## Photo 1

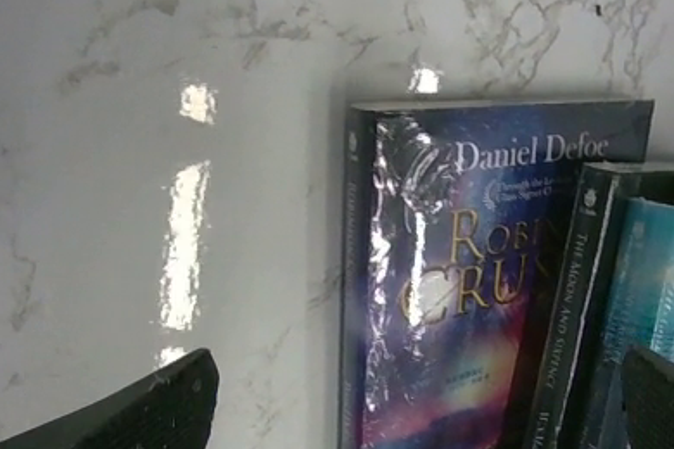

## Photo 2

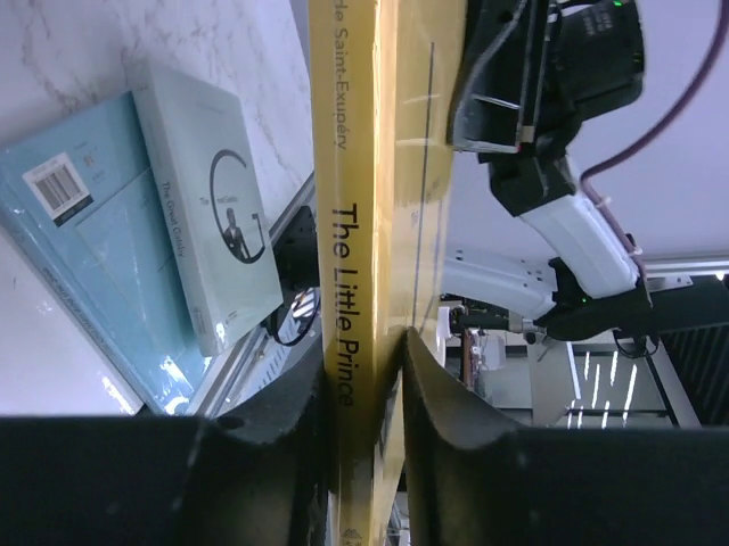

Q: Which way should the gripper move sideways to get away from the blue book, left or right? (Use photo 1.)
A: left
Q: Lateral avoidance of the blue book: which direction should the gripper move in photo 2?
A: right
